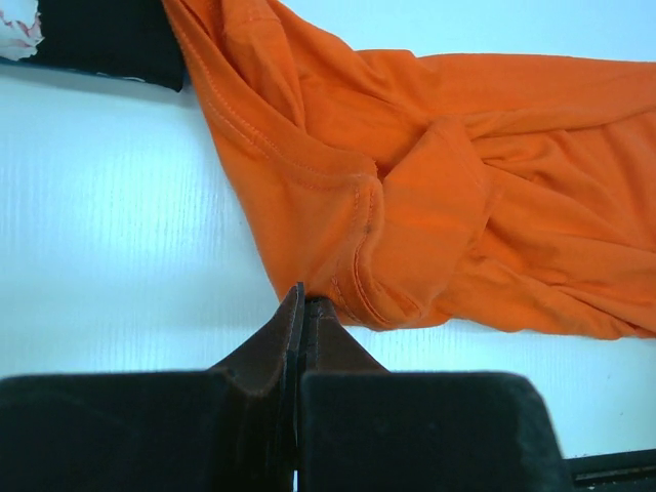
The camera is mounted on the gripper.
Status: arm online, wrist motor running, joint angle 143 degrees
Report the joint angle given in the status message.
143 degrees
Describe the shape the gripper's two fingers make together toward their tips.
They taper to a narrow point.
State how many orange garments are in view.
There is one orange garment.
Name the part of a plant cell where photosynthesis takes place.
The chloroplast
If you measured from the camera, would pixel <459, 88> or pixel <50, 56> be closer?
pixel <50, 56>
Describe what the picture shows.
A dark gripper is at the edge of a crumpled orange garment spread on a white surface, with a black item in the upper left corner.
Between pixel <333, 366> and pixel <555, 233>, how much farther out is the latter? [millimeters] No need to be exact.
246
Find which of pixel <123, 27> and pixel <618, 245> lies farther from the camera.
pixel <618, 245>
